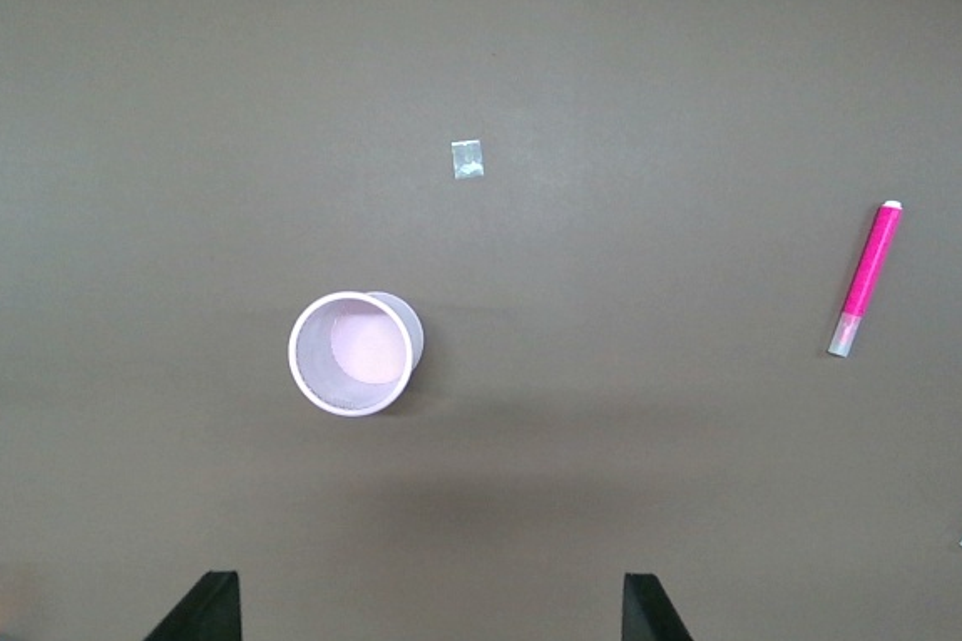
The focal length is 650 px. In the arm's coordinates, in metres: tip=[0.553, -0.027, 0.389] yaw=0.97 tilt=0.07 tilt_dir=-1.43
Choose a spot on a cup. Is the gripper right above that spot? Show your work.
Cup: pixel (357, 343)
Spot straight below the gripper: (488, 352)
Offset right in the image ≈ -0.109 m
Offset up in the image ≈ 0.010 m
Image right, in the arm's axes = (cos(yaw), sin(yaw)) = (cos(0.97), sin(0.97)) = (0.565, 0.825)
Image up, in the arm's axes = (-sin(yaw), cos(yaw)) = (-0.825, 0.565)
Move = offset right * image right + offset up * image up = -0.109 * (0.565, 0.825) + 0.010 * (-0.825, 0.565) = (-0.070, -0.084) m
New position = tip + move = (0.553, -0.027) + (-0.070, -0.084) = (0.483, -0.111) m
Distance to move = sqrt((-0.070)^2 + (-0.084)^2) = 0.109 m
Lined up (within 0.02 m)? 0.109 >= 0.02, so no
